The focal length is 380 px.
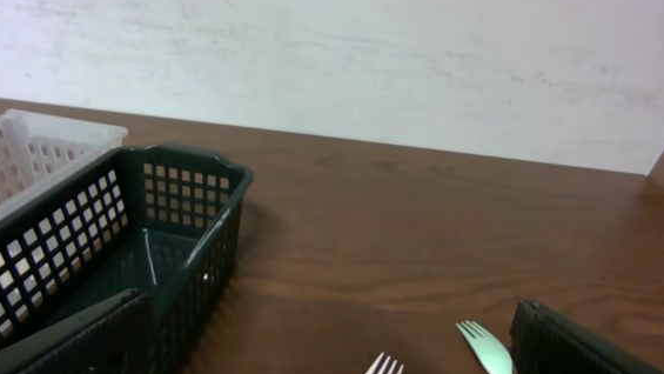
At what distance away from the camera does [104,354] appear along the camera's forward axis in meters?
0.077

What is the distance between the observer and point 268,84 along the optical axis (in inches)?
22.06

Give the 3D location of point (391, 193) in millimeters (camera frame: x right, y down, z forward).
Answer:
(77, 8, 492)

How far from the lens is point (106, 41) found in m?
0.534

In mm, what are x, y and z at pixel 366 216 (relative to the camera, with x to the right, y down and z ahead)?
(39, 34, 440)

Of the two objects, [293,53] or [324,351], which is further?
[293,53]

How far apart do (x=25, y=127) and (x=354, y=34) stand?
39.4 cm

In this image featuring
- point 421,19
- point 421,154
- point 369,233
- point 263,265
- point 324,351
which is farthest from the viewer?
point 421,154

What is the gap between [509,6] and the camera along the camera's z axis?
50.6 cm

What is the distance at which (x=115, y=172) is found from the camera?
322mm

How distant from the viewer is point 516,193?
532 millimetres

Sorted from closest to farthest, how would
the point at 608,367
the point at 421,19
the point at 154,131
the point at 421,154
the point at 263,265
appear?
1. the point at 608,367
2. the point at 263,265
3. the point at 421,19
4. the point at 154,131
5. the point at 421,154

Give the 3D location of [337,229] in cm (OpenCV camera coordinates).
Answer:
(0.6, 4.6, 41.3)

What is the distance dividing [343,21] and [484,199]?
1.001 ft

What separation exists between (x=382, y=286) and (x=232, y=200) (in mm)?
157

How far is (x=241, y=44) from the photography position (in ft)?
1.740

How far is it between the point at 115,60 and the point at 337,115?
335 mm

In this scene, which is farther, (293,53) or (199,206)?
(293,53)

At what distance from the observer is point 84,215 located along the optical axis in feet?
1.015

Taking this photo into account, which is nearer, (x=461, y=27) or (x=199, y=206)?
(x=199, y=206)

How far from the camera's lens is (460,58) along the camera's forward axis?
542 millimetres

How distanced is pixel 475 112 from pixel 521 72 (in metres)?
0.082

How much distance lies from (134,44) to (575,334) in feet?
1.999
